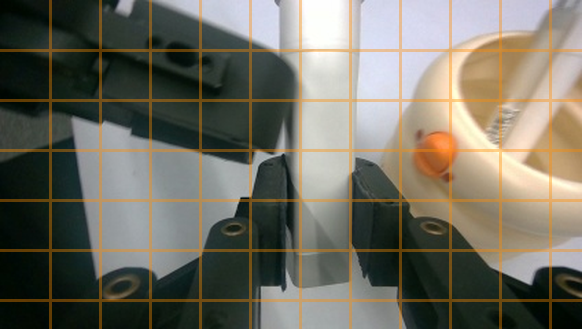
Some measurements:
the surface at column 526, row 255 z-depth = 0.187 m
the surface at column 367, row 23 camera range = 0.291 m
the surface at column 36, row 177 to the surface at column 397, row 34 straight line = 0.357 m
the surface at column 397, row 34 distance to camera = 0.283 m
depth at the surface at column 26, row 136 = 1.070 m
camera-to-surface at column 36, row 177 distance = 0.265 m
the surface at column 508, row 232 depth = 0.132 m
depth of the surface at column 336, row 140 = 0.084 m
